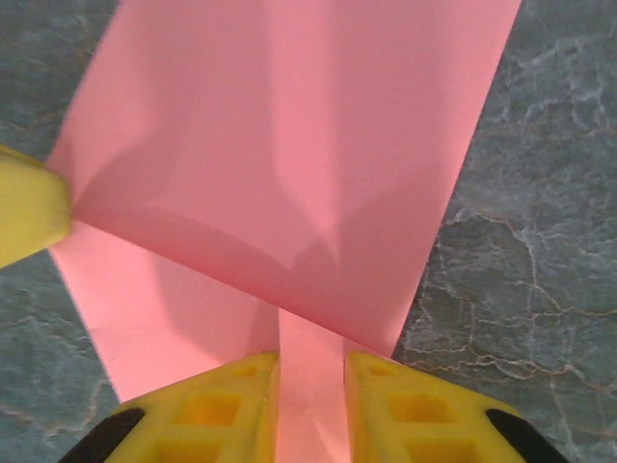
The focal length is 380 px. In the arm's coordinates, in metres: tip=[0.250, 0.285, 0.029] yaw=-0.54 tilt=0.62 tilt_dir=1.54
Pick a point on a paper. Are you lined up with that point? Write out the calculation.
Paper: at (268, 147)
Going straight down, the gripper lands at: (325, 360)
Offset right in the picture ≈ -0.017 m
Offset up in the picture ≈ 0.061 m
Picture right, in the arm's axes = (cos(yaw), sin(yaw)) = (cos(-0.54), sin(-0.54)) = (0.858, -0.514)
Picture up, in the arm's axes = (-sin(yaw), cos(yaw)) = (0.514, 0.858)
Move = offset right × picture right + offset up × picture up = -0.017 × (0.858, -0.514) + 0.061 × (0.514, 0.858) = (0.017, 0.061) m
Target = tip + move = (0.250, 0.285) + (0.017, 0.061) = (0.267, 0.346) m
Distance to move = √(0.017² + 0.061²) = 0.063 m
Lined up (within 0.02 m)? 0.063 ≥ 0.02, so no
